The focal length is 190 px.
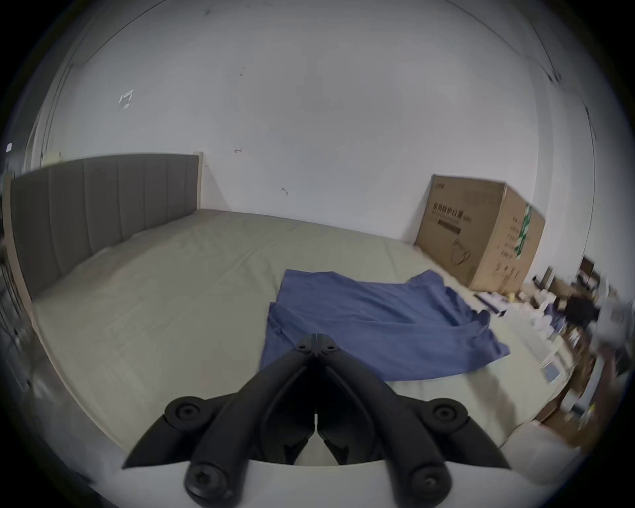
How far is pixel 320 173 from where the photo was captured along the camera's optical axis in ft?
3.446

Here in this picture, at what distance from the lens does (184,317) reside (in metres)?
0.292

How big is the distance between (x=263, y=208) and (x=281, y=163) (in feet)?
0.996

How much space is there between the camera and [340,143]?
978 millimetres

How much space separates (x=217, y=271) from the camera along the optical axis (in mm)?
462

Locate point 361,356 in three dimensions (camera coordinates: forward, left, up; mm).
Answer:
(290, -75, -175)

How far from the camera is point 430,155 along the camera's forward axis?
97.5cm

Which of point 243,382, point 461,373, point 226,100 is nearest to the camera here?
point 243,382

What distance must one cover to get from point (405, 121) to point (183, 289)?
1.366m

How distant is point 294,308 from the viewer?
1.274ft

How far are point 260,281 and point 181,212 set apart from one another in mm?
816

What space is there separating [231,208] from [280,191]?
1.150 feet

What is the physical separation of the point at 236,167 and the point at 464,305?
1.326 meters

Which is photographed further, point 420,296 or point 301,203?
point 301,203

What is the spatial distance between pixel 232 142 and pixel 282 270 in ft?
3.136

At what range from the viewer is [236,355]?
256mm

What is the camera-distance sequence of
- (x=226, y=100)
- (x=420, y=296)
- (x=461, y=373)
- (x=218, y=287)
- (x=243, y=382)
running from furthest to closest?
(x=226, y=100)
(x=420, y=296)
(x=218, y=287)
(x=461, y=373)
(x=243, y=382)

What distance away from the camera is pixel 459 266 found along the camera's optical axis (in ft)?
2.432

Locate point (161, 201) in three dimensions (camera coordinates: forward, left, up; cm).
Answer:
(69.0, 76.5, 26.3)

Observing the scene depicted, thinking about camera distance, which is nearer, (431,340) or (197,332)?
(197,332)

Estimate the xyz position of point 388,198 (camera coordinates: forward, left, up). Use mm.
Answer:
(1104, -445, 354)

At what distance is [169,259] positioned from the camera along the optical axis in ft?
1.491

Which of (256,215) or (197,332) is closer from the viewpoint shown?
(197,332)
